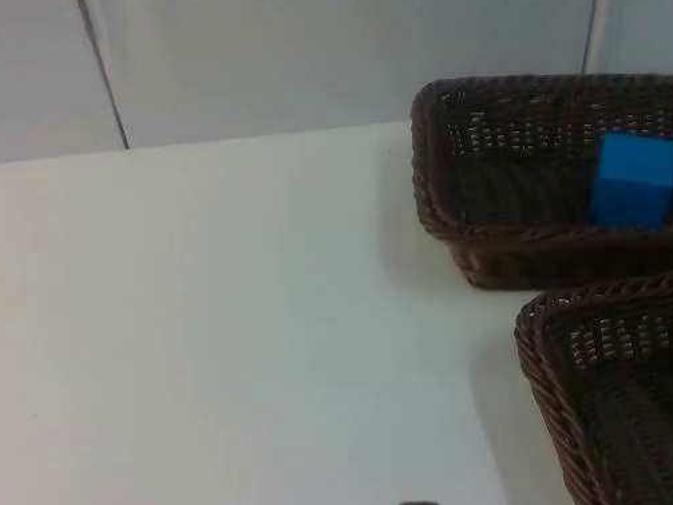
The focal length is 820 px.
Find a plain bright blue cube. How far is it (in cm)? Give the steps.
Location: (633, 186)
Edge pixels: (595, 179), (672, 187)
Size in pixels = √((672 − 595)² + (187 − 179)²) = 77 px
Physical size ≈ 5.0 cm
Distance = focal length × physical size ÷ size in pixels = 820 × 5.0 ÷ 77 = 53.2 cm
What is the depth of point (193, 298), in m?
0.57
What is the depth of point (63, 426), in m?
0.50
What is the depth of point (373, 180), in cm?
66.7
